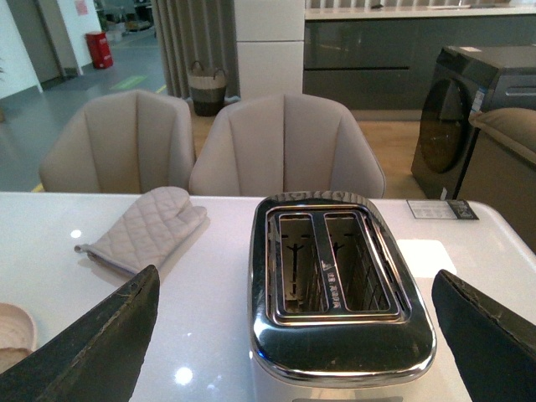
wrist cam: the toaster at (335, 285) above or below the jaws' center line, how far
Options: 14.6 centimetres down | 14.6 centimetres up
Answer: 14.6 centimetres down
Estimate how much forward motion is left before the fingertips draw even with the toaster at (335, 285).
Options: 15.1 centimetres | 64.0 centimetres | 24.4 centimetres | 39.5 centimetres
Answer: 15.1 centimetres
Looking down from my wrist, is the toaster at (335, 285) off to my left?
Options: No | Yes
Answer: No
